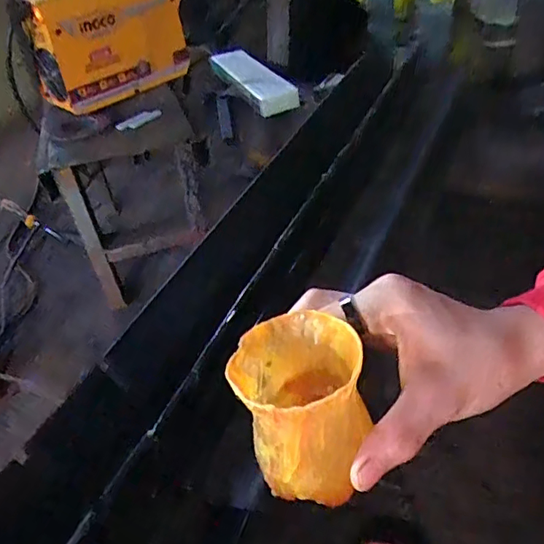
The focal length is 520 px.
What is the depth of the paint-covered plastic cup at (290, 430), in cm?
24.2
